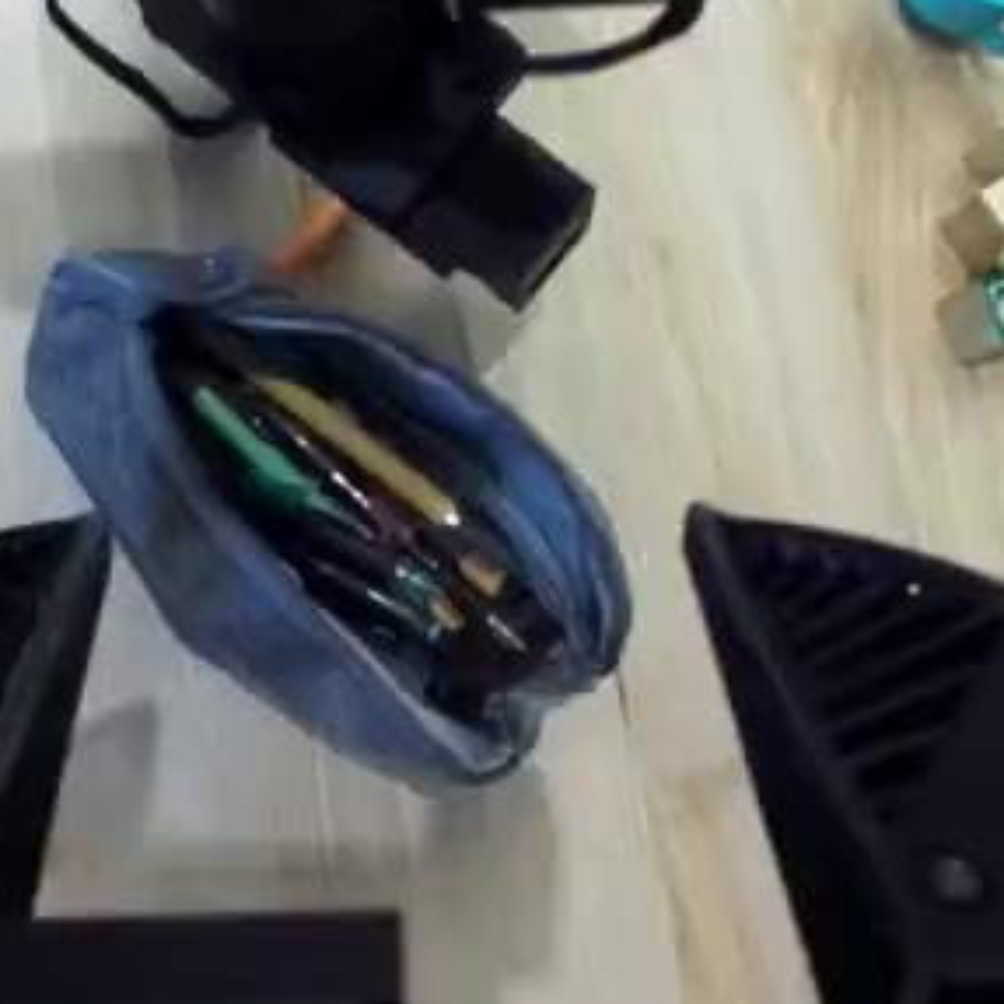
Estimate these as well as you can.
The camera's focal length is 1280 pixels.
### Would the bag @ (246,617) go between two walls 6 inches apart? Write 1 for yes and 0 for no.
1

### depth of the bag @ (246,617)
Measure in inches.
15.3 inches

